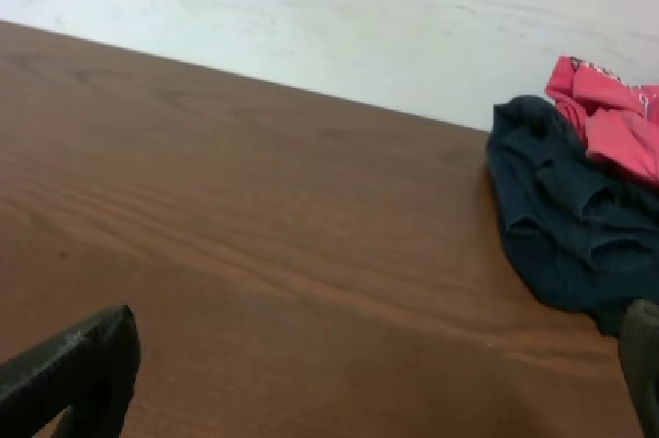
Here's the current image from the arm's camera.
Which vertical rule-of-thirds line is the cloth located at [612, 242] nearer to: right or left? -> Right
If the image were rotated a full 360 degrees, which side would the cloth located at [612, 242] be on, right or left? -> Right
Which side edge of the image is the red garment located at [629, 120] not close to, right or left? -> Left
